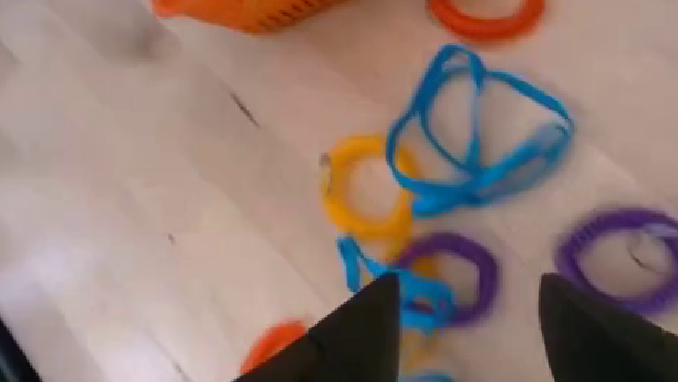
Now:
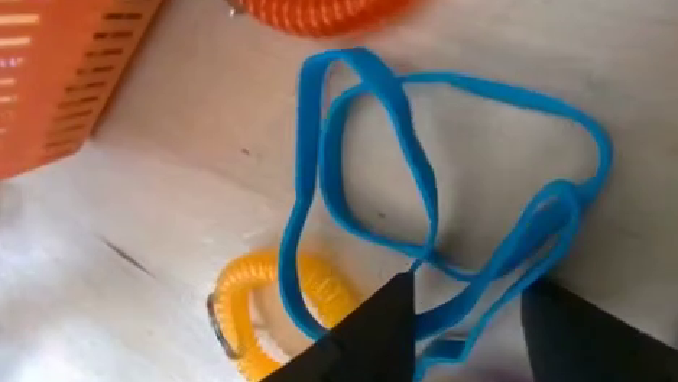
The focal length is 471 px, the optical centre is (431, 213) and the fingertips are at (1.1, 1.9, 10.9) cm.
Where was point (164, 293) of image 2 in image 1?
[261, 139]
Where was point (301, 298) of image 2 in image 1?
[395, 164]
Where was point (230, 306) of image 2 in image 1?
[334, 160]
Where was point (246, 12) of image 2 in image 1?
[431, 9]
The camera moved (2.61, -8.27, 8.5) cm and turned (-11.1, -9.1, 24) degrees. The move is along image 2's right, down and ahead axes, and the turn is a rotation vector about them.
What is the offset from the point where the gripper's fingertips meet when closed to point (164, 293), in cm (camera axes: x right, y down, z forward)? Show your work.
In image 1: (261, 139)
Lens distortion: small
Without the rotation = (261, 139) rotated by (11.1, 9.1, -24) degrees = (302, 111)
Shift in y = 111 - 293 = -182 px
Pixels from centre = 111 - 213 = -102 px
Depth = (focal length · move down - pixels from centre · move ahead) / shift = (471 · (-8.27) - (-102) · 8.5) / (-182) = (-3895.17 - (-867)) / (-182) = -3028.17 / (-182) = 16.6 cm
Right of the camera = (x - centre x) · depth / focal length = (164 - 431) · 16.6 / 471 = -9.4 cm
Down from the camera = (y - centre y) · depth / focal length = (293 - 213) · 16.6 / 471 = 2.8 cm
From the fingertips = (right, down, depth) - fingertips = (-9.4, 2.8, 16.6) - (1.1, 1.9, 10.9) = (-10.5, 0.9, 5.7) cm
Would the fingertips close on that exact spot? no
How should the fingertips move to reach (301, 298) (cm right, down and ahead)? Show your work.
In image 1: (395, 164)
Lens distortion: small
Without the rotation = (395, 164) rotated by (11.1, 9.1, -24) degrees = (431, 76)
Shift in y = 76 - 298 = -222 px
Pixels from centre = 76 - 213 = -137 px
Depth = (focal length · move down - pixels from centre · move ahead) / shift = (471 · (-8.27) - (-137) · 8.5) / (-222) = (-3895.17 - (-1164.5)) / (-222) = -2730.67 / (-222) = 12.3 cm
Right of the camera = (x - centre x) · depth / focal length = (301 - 431) · 12.3 / 471 = -3.4 cm
Down from the camera = (y - centre y) · depth / focal length = (298 - 213) · 12.3 / 471 = 2.2 cm
From the fingertips = (right, down, depth) - fingertips = (-3.4, 2.2, 12.3) - (1.1, 1.9, 10.9) = (-4.5, 0.3, 1.4) cm
Would the fingertips close on that exact spot? maybe
